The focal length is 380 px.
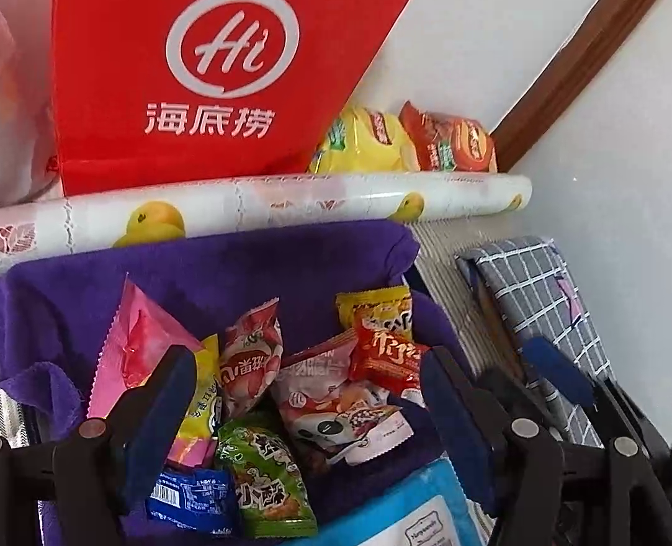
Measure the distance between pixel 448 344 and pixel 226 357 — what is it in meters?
0.195

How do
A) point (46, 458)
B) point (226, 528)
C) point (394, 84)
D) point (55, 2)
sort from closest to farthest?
point (46, 458) → point (55, 2) → point (226, 528) → point (394, 84)

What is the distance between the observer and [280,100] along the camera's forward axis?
25.5 cm

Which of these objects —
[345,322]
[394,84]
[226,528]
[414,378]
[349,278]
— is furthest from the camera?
[394,84]

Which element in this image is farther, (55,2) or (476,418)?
(55,2)

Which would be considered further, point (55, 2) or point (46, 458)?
point (55, 2)

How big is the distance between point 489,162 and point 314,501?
523 mm

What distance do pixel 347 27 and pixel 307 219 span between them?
0.153 metres

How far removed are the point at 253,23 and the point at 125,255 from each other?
17.1 centimetres

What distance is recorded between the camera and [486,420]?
0.260 feet

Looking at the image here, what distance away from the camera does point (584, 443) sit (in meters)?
0.356

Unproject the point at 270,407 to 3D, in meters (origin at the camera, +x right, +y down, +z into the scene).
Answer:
(-0.040, 0.084, 0.226)

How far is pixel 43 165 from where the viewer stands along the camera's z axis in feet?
0.769

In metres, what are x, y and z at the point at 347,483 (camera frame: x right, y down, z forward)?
(0.010, 0.149, 0.242)

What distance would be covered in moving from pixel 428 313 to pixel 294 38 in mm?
248

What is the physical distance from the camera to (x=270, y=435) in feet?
0.665

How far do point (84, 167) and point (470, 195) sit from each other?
0.408 metres

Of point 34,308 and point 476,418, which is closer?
point 476,418

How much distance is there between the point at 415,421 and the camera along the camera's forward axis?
0.299m

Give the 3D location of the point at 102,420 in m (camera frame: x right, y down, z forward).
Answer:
(-0.053, 0.035, 0.071)

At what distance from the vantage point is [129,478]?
6.1 centimetres

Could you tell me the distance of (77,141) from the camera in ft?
0.681

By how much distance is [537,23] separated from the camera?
0.421 m
